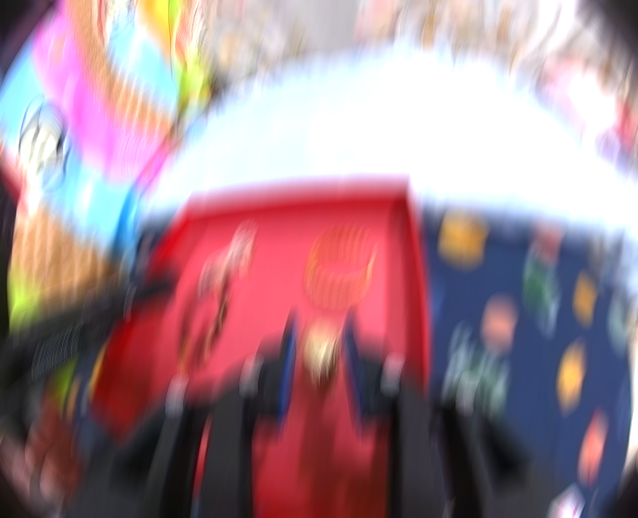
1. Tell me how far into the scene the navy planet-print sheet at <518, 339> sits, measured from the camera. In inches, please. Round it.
5 inches
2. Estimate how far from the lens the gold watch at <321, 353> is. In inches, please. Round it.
5 inches
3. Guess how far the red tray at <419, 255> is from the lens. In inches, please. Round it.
6 inches
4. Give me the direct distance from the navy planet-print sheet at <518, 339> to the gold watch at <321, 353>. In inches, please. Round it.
6 inches
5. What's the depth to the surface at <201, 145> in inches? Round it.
16 inches
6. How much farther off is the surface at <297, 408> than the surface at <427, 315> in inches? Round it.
1 inch
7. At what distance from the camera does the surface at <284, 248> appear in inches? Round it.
9 inches
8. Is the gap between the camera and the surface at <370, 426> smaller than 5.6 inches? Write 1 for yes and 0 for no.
1
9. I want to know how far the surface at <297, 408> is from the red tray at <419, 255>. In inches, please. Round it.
5 inches
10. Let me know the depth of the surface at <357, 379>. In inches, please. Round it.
3 inches
